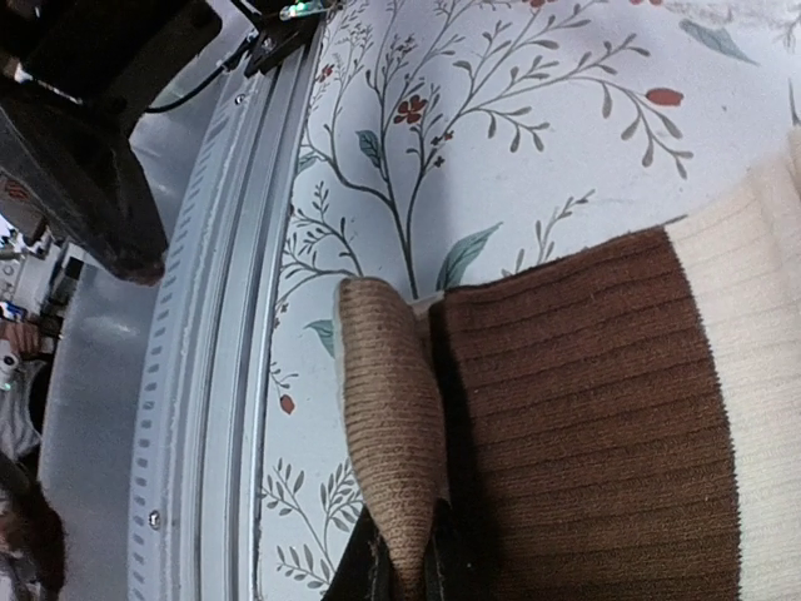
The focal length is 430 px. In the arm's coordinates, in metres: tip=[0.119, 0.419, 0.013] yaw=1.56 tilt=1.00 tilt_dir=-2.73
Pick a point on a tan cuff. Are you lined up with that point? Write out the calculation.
Tan cuff: at (381, 401)
Going straight down, the gripper lands at: (425, 513)
Error right in the image ≈ 0.005 m, ignoring height (the point only appears left of the landing spot because of the viewpoint)
Error up in the image ≈ 0.025 m
Image right, in the arm's axes = (cos(yaw), sin(yaw)) = (cos(1.56), sin(1.56)) = (0.011, 1.000)
Image up, in the arm's axes = (-sin(yaw), cos(yaw)) = (-1.000, 0.011)
Move = error right * image right + error up * image up = 0.005 * (0.011, 1.000) + 0.025 * (-1.000, 0.011) = (-0.025, 0.005) m
Target = tip + move = (0.119, 0.419) + (-0.025, 0.005) = (0.094, 0.424) m
Length of the move = sqrt((-0.025)^2 + 0.005^2) = 0.025 m
Lined up (within 0.02 m)? 0.025 >= 0.02, so no
